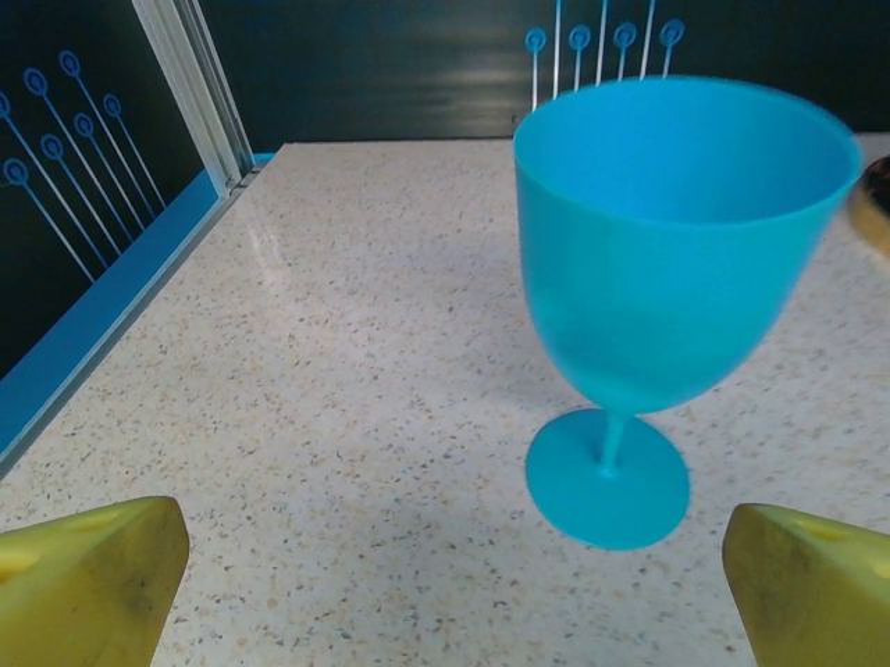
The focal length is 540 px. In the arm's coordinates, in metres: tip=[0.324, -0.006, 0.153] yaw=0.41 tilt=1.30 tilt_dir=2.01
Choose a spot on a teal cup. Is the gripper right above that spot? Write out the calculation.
Teal cup: pixel (682, 264)
Going straight down, the gripper lands: below the picture
Offset right in the picture: about 0.052 m
Offset up in the picture: about 0.054 m
Picture right, in the arm's axes = (cos(yaw), sin(yaw)) = (cos(0.41), sin(0.41)) = (0.917, 0.399)
Picture up, in the arm's axes = (-sin(yaw), cos(yaw)) = (-0.399, 0.917)
Move = offset right * picture right + offset up * picture up = 0.052 * (0.917, 0.399) + 0.054 * (-0.399, 0.917) = (0.026, 0.070) m
Goal = tip + move = (0.324, -0.006) + (0.026, 0.070) = (0.350, 0.064) m
Length of the move = sqrt(0.026^2 + 0.070^2) = 0.075 m
Lined up (within 0.02 m)? 0.075 >= 0.02, so no
